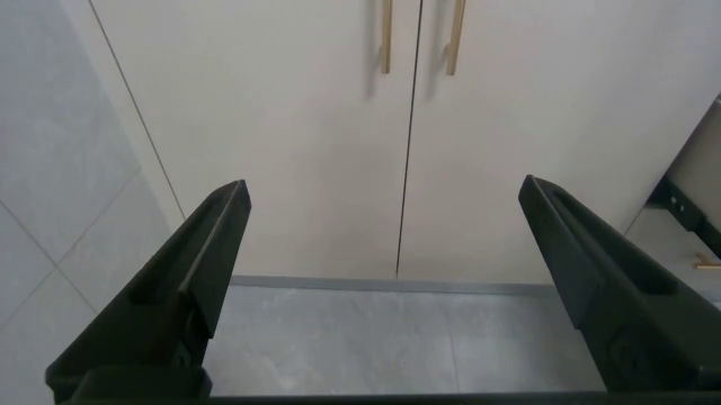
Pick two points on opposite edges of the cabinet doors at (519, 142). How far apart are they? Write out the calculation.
True size ≈ 39.4 cm
Endpoints: (412, 142), (684, 142)
Size in pixels = 684 − 412 = 272 px
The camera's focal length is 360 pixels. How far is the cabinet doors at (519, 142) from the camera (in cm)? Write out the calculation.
Distance from the camera = focal length × true size ÷ size in pixels = 360 × 39.4 ÷ 272 = 52.1 cm
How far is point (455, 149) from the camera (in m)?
0.55
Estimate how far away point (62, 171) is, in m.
0.46
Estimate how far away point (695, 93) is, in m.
0.47
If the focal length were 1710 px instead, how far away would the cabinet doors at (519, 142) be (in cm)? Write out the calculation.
Distance from the camera = focal length × true size ÷ size in pixels = 1710 × 39.4 ÷ 272 = 247.7 cm
